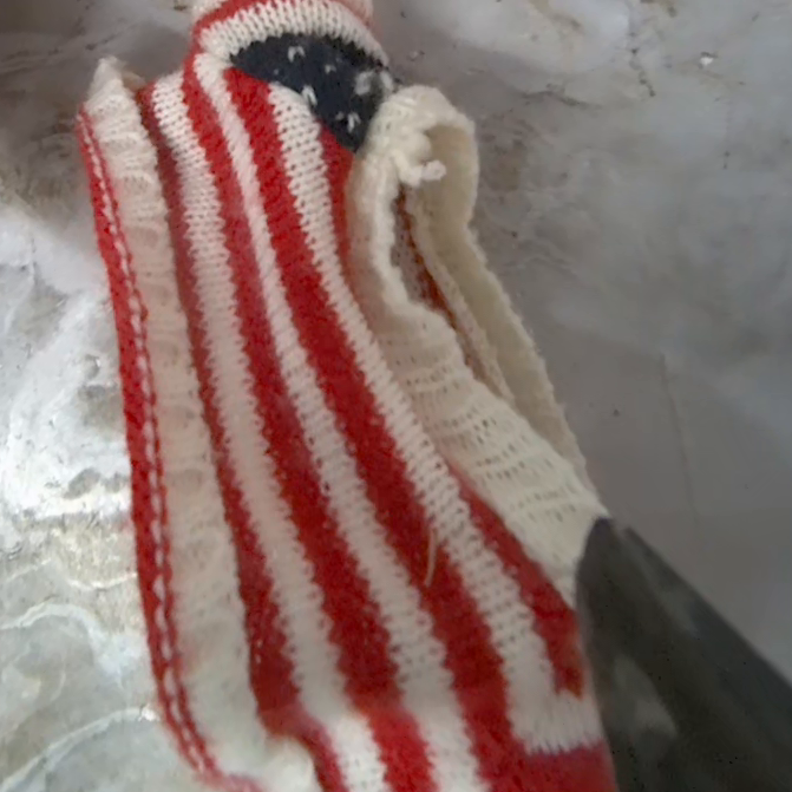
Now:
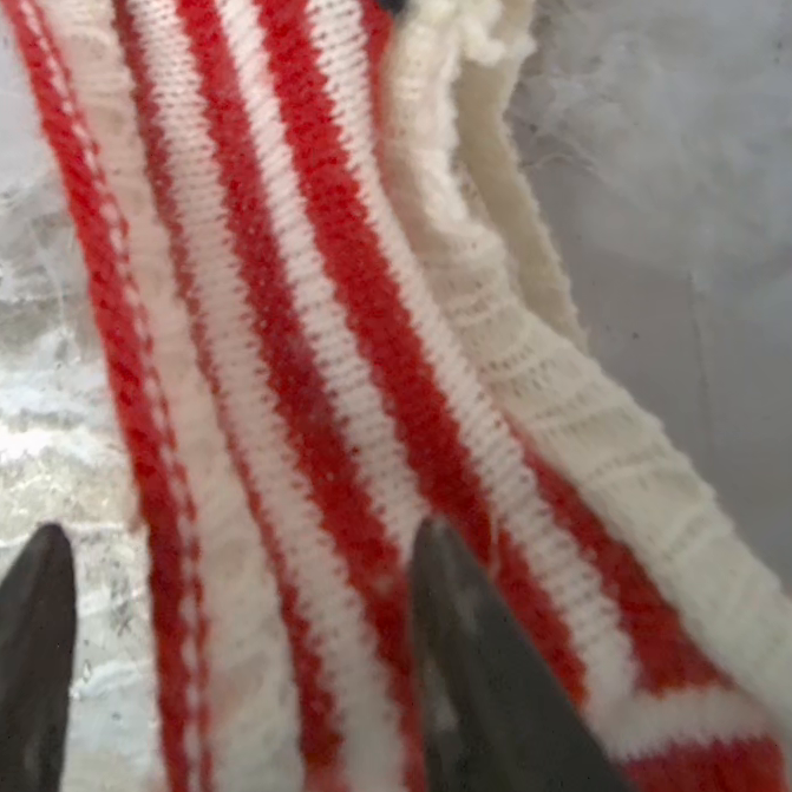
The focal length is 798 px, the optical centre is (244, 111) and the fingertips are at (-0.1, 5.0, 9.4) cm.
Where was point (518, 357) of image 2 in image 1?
[465, 416]
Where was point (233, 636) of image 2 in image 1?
[195, 608]
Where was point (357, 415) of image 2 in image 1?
[327, 456]
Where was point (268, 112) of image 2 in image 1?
[261, 225]
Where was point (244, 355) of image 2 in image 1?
[244, 411]
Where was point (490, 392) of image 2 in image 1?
[436, 441]
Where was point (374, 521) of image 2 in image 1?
[340, 539]
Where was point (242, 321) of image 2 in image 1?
[243, 385]
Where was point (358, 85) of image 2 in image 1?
[321, 202]
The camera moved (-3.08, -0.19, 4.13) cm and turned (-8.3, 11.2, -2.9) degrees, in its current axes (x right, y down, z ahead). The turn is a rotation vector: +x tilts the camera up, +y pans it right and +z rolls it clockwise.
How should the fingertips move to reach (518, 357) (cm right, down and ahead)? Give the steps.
Same point in image 1: (465, 416)
Lens distortion: small
Corrected for the turn = (465, 416) rotated by (8.3, -11.2, 2.9) degrees = (286, 288)
Disparity in x = 286 - 518 = -232 px
Pixels from centre = 286 - 244 = 42 px
Depth = (focal length * move right - pixels from centre * move ahead) / disparity = (798 * (-3.08) - 42 * 4.13) / (-232) = (-2457.84 - 173.46) / (-232) = -2631.3 / (-232) = 11.3 cm
Right of the camera: about 3.9 cm
Down from the camera: about 3.3 cm
Offset = (right, down, depth) - fingertips = (3.9, 3.3, 11.3) - (-0.1, 5.0, 9.4) = (4.0, -1.7, 1.9) cm
Between the fingers? no
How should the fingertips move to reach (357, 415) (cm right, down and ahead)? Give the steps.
Same point in image 1: (327, 456)
Lens distortion: small
Corrected for the turn = (327, 456) rotated by (8.3, -11.2, 2.9) degrees = (156, 326)
Disparity in x = 156 - 357 = -201 px
Pixels from centre = 156 - 244 = -88 px
Depth = (focal length * move right - pixels from centre * move ahead) / disparity = (798 * (-3.08) - (-88) * 4.13) / (-201) = (-2457.84 - (-363.44)) / (-201) = -2094.4 / (-201) = 10.4 cm
Right of the camera: about 1.5 cm
Down from the camera: about 3.7 cm
Offset = (right, down, depth) - fingertips = (1.5, 3.7, 10.4) - (-0.1, 5.0, 9.4) = (1.6, -1.3, 1.0) cm
Between the fingers? maybe
